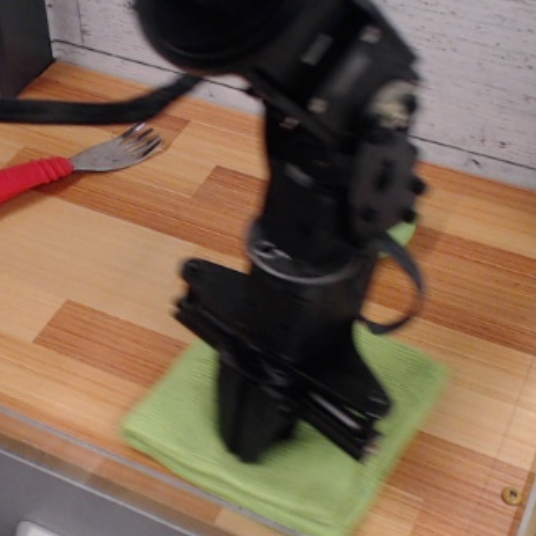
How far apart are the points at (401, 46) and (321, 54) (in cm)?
2.8
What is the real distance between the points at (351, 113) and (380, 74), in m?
0.013
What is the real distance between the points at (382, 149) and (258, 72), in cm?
6.6
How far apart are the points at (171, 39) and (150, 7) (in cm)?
1.1
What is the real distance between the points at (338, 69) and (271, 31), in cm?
4.4
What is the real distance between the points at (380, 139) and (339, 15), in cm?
5.0
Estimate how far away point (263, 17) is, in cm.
21.5
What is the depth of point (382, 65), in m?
0.268
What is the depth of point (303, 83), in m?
0.264
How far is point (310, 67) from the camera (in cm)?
25.7
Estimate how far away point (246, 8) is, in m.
0.217
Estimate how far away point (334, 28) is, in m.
0.254
